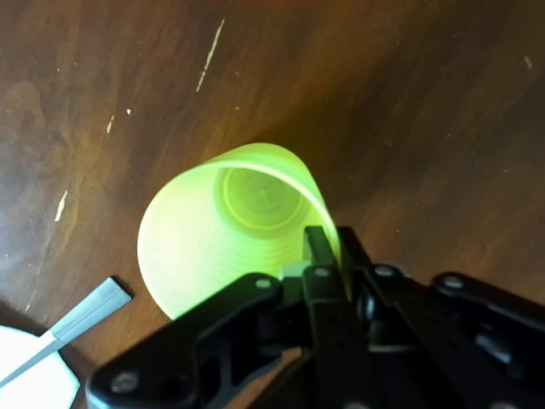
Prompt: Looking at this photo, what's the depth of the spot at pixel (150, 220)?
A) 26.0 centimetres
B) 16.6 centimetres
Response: B) 16.6 centimetres

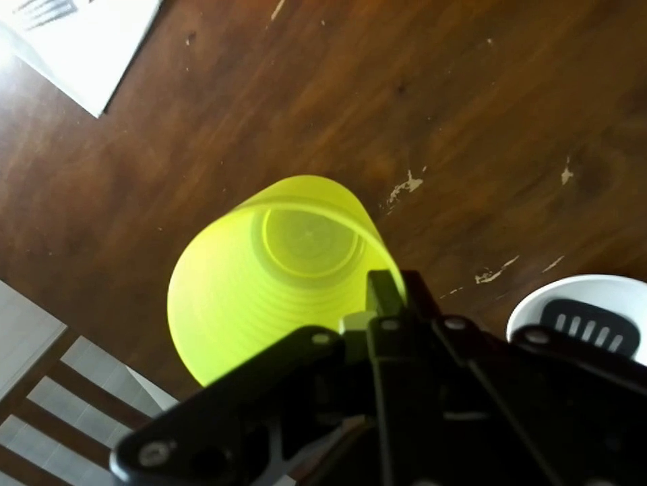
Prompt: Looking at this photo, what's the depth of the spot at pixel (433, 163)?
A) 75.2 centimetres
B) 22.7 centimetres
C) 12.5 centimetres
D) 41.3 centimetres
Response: D) 41.3 centimetres

